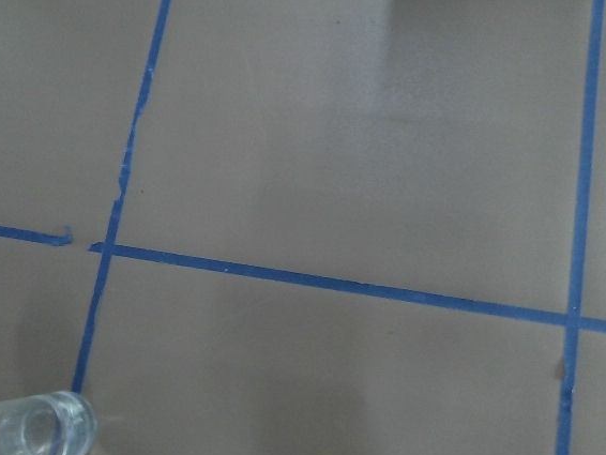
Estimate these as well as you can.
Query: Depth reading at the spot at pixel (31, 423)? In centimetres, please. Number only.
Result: 37.3
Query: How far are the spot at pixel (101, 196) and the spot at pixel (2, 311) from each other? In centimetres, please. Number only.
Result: 13.9
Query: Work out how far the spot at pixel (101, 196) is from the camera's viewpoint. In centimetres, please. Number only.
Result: 46.3
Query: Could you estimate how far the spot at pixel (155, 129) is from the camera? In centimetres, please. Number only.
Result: 47.0
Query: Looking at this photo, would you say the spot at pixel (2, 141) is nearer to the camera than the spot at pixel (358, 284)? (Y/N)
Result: N.
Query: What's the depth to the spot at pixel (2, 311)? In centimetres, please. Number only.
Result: 45.3
